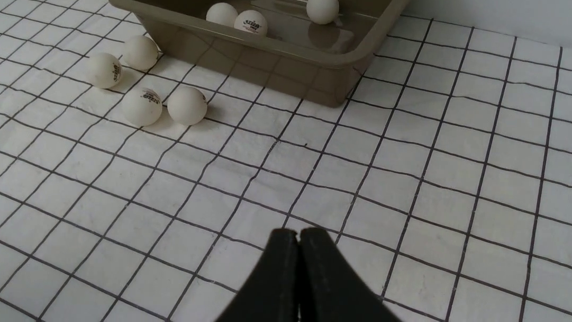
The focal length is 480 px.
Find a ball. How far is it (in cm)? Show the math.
Location: (321, 3)
Endpoints: (306, 7), (338, 7)
Apparent size = 338 − 306 = 32 px
Actual size ≈ 4.0 cm
Distance from the camera = focal length × actual size ÷ apparent size = 480 × 4.0 ÷ 32 = 60.0 cm
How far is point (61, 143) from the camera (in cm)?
51.6
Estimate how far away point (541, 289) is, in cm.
36.2
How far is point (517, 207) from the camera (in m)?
0.412
